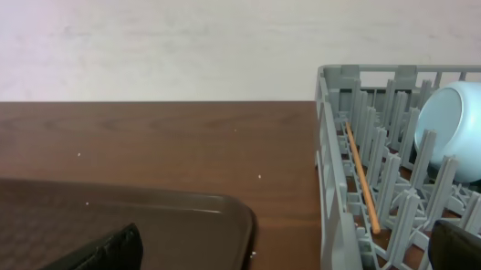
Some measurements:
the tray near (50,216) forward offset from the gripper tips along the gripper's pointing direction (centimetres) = 20
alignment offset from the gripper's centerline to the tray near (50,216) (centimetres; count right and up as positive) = (-26, -15)
